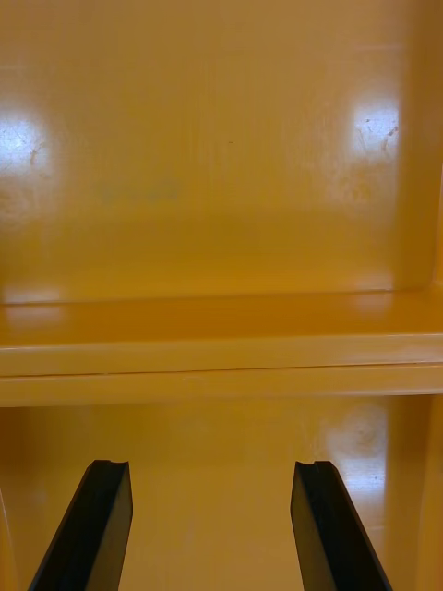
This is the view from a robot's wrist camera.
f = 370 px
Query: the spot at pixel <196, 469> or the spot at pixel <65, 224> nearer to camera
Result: spot at pixel <65, 224>
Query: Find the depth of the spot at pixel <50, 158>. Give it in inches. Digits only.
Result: 8.2
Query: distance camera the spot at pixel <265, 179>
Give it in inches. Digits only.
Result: 8.2
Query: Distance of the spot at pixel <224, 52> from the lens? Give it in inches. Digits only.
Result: 7.6
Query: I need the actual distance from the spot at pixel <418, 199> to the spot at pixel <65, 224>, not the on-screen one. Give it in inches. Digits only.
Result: 8.2
